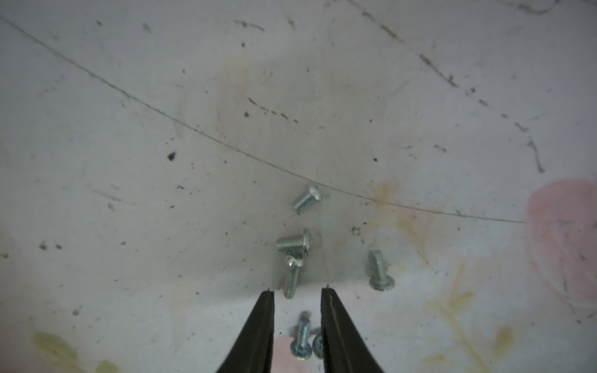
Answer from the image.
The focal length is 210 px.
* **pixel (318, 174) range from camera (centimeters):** 9.8
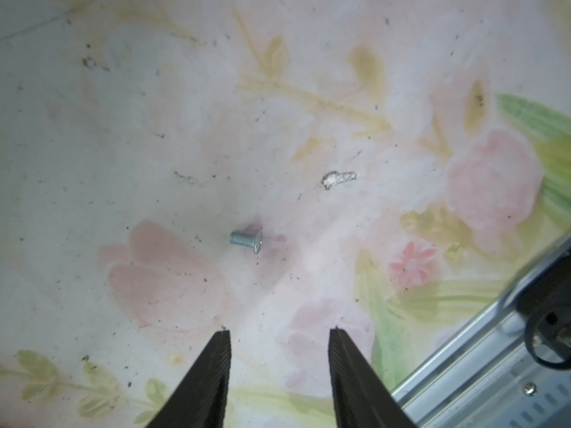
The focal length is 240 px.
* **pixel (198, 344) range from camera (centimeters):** 14.0
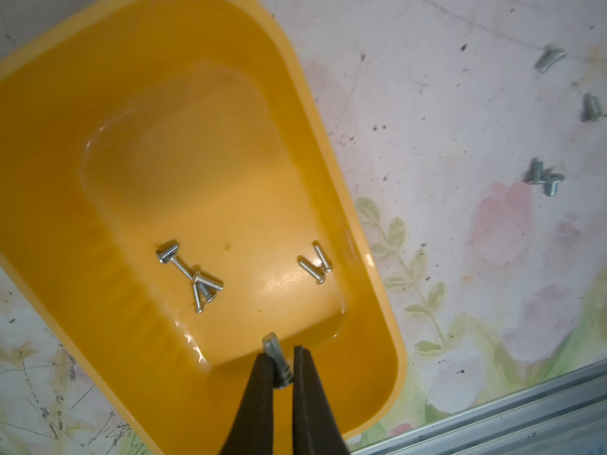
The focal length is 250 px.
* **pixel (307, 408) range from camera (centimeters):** 6.8
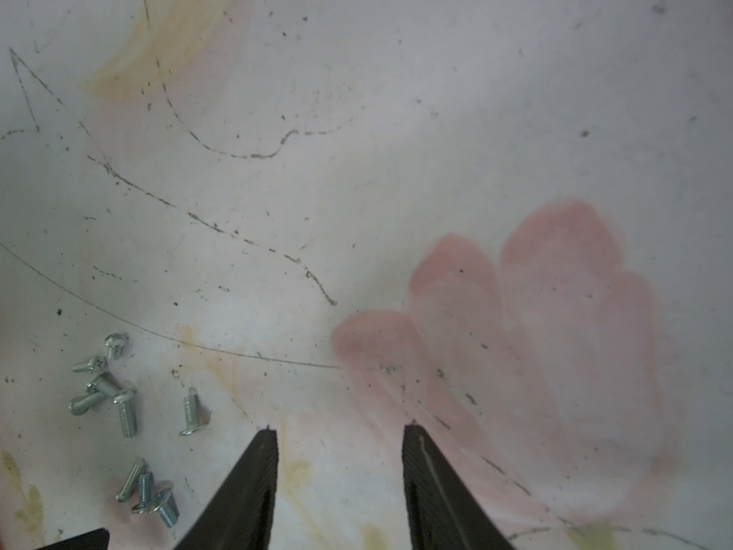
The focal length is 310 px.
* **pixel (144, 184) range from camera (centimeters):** 14.6
